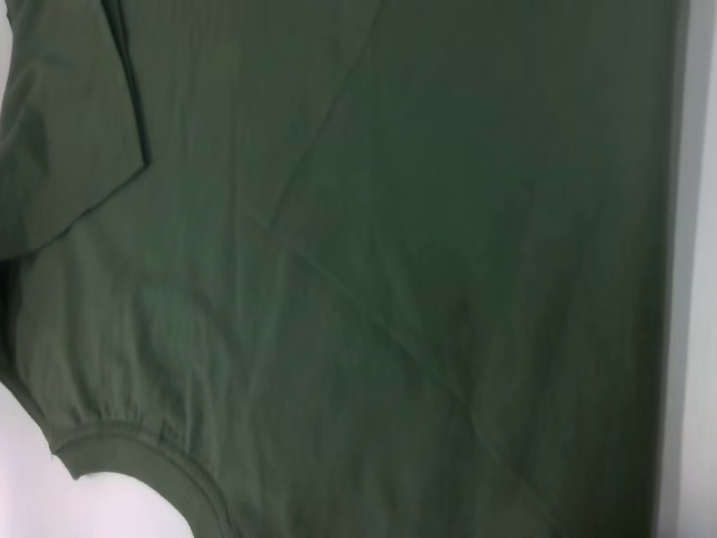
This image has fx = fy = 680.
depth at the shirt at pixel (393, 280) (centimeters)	25.4
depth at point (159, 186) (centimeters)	36.4
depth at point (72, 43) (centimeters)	43.1
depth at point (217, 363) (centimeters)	32.0
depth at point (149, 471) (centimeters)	35.3
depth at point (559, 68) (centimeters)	21.5
